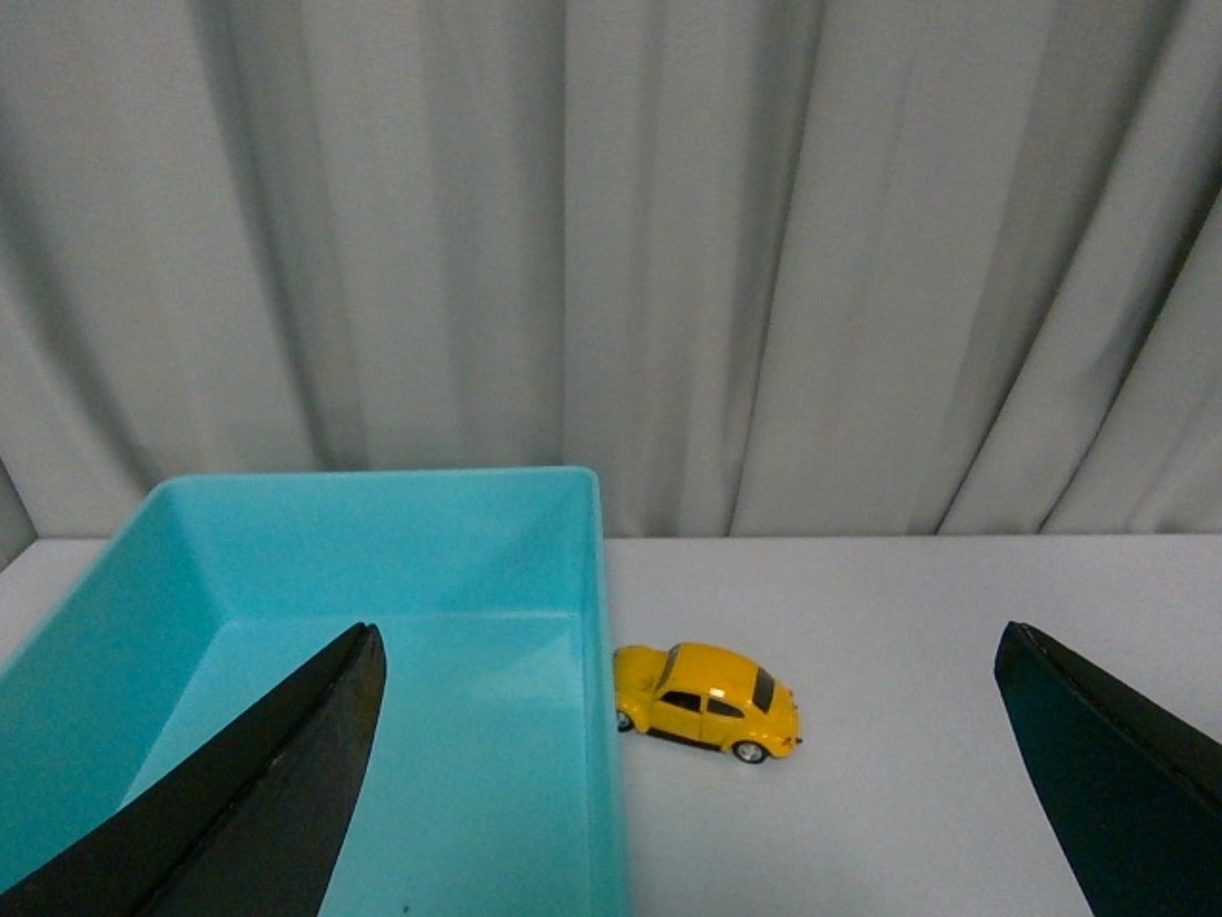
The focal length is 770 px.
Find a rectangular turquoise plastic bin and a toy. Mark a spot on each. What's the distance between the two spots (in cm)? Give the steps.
Rectangular turquoise plastic bin: pixel (489, 810), depth ≈ 35.9 cm
Toy: pixel (701, 696), depth ≈ 37.8 cm
Difference across the image ≈ 11.3 cm
Depth difference = 37.8 - 35.9 = 1.9 cm
Total distance = √(difference across the image² + depth difference²) = √(11.3² + 1.9²) = 11.5 cm
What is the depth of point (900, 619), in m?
0.481
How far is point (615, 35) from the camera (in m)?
0.351
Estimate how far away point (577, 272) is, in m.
0.415
